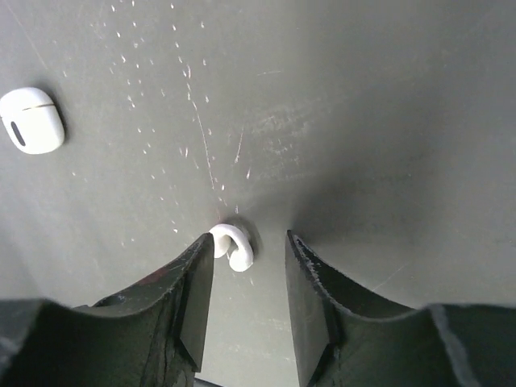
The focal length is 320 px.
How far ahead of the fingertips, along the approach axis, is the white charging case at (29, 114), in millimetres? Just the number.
96
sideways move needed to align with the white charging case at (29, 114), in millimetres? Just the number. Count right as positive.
-149
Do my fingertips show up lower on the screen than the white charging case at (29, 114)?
yes
